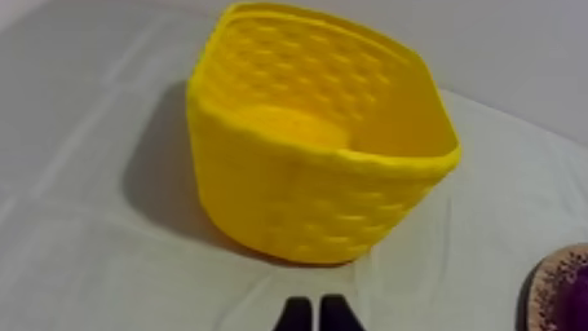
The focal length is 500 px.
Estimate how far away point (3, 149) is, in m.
0.38
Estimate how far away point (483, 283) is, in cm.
42.3
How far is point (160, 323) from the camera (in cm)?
31.2
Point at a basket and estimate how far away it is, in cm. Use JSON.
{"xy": [352, 179], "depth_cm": 30.8}
